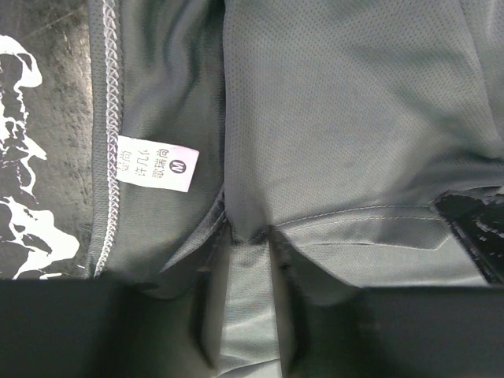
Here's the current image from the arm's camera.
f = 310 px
- Could a parallel gripper set to 1 cm close around the white label at (x=150, y=164)?
= nope
- What depth would a depth sensor at the camera report for the white label at (x=150, y=164)? Use centimetres.
= 12.8
- Estimate depth: the grey cloth at (x=365, y=110). Use centimetres.
= 13.3
